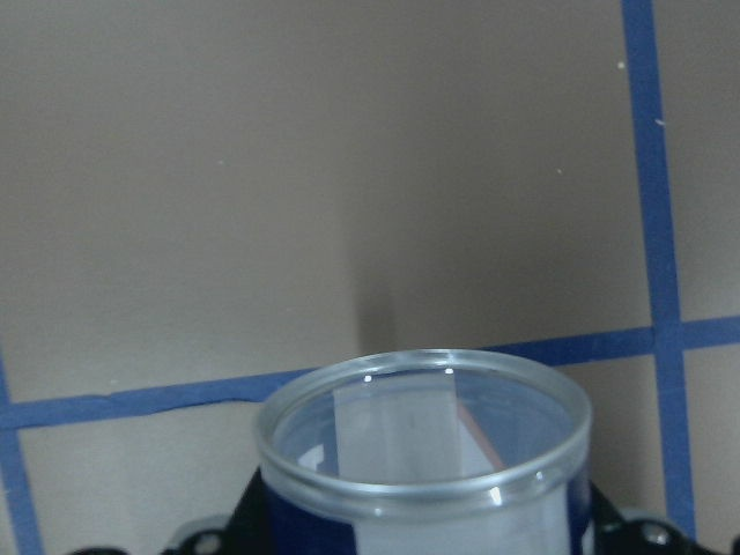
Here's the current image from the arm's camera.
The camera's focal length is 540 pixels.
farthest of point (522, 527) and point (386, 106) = Point (386, 106)
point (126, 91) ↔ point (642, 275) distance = 7.3 inches
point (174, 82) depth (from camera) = 7.1 inches
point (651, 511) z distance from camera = 7.5 inches
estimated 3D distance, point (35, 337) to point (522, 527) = 6.8 inches
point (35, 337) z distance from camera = 7.5 inches
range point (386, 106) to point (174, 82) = 2.8 inches
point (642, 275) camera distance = 7.3 inches
